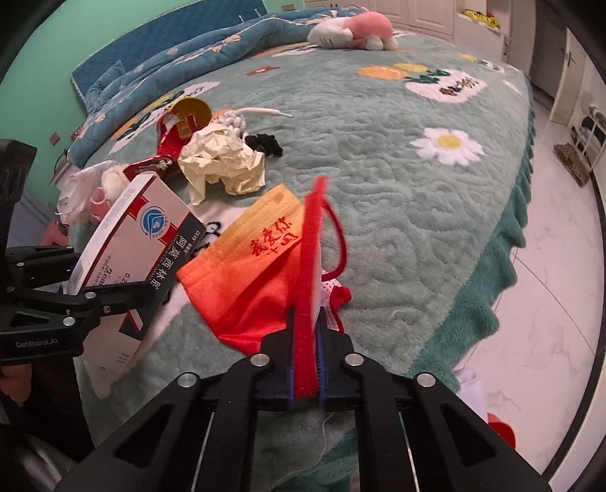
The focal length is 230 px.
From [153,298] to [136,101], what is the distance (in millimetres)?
790

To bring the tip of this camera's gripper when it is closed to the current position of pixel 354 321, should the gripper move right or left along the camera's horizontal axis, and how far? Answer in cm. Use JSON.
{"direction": "right", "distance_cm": 2.5}

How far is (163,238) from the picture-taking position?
0.441 feet

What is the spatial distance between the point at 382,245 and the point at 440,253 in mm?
37

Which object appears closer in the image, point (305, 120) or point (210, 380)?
point (210, 380)

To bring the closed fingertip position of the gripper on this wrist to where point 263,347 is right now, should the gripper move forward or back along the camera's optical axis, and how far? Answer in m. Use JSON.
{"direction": "back", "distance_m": 0.045}

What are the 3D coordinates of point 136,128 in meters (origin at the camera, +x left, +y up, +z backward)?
(0.429, 0.332, -0.424)

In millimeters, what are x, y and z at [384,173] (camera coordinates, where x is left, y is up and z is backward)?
(-67, 67, -174)

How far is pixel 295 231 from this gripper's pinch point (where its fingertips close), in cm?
5.1

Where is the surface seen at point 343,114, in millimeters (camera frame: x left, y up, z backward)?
(-48, 163, -229)

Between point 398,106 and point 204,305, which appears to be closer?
point 204,305

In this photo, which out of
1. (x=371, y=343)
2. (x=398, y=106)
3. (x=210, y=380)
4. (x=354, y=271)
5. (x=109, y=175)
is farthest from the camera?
(x=398, y=106)

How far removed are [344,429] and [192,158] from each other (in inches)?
8.23

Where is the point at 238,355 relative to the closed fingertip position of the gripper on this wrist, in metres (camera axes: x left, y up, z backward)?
(0.036, -0.017, 0.014)

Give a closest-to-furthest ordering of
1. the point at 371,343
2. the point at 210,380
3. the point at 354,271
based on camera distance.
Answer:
the point at 210,380
the point at 371,343
the point at 354,271

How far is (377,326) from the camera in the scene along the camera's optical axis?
10.9cm

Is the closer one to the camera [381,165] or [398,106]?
[381,165]

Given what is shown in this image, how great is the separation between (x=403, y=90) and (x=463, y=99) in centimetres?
10.0

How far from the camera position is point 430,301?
109 mm

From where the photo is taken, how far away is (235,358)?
0.377 feet

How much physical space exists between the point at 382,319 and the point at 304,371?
0.05m

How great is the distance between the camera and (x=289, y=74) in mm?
369

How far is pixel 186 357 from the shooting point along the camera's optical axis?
12.1 centimetres

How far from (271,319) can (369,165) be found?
0.15 m

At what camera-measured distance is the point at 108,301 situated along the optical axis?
0.315 feet

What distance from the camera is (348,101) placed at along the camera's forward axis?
24.9cm

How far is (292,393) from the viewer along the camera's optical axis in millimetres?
64
